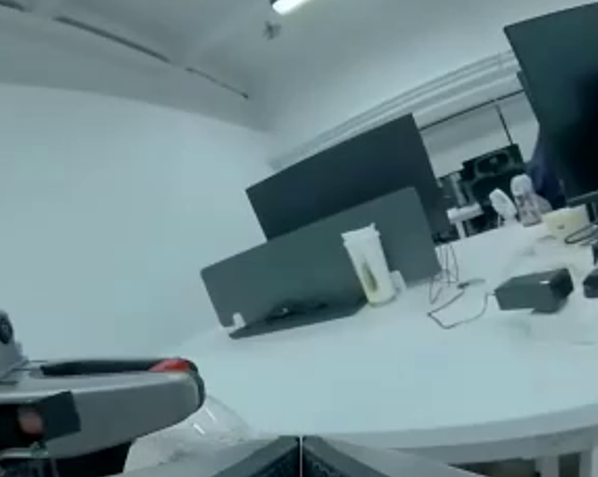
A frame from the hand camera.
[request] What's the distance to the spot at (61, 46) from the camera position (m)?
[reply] 1.874
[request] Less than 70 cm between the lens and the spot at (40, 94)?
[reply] Nope
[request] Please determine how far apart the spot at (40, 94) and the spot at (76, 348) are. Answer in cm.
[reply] 157.9
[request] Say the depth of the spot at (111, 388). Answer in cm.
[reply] 11.6
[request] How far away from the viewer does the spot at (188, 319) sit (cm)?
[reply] 198.6
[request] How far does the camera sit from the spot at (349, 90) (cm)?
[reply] 348.1
